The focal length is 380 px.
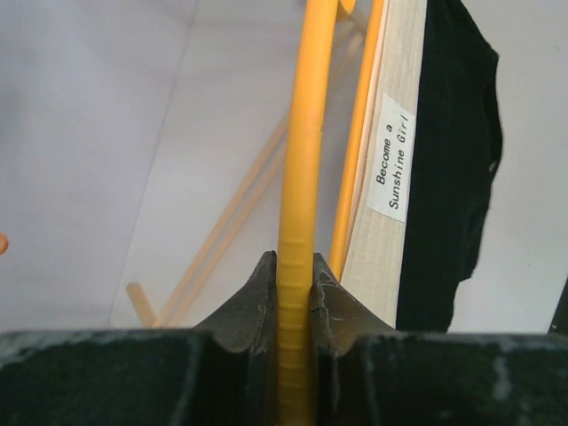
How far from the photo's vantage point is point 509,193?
37.2 cm

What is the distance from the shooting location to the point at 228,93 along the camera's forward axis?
0.656m

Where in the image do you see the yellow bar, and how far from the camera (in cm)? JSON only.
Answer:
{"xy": [307, 133], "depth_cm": 10.3}

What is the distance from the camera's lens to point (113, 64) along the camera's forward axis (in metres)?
0.681

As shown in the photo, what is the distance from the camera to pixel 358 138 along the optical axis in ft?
0.615

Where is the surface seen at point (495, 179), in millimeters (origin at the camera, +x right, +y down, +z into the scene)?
(218, -34, 381)

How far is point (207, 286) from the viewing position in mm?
624

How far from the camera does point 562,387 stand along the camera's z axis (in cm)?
3.1

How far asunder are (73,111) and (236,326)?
0.699 m

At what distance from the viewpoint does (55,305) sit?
2.355ft

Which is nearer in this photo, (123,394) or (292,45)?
(123,394)

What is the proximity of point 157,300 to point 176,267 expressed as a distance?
0.254 ft

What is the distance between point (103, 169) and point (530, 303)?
2.284ft

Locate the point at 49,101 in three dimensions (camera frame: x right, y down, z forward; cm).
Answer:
(-37.7, -17.9, 62.5)

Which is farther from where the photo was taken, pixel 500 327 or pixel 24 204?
pixel 24 204

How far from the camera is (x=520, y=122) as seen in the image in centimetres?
37.4

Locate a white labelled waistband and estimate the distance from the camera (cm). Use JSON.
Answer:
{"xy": [387, 177], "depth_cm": 19.2}

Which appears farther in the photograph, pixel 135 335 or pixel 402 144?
pixel 402 144

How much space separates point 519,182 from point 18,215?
0.718m
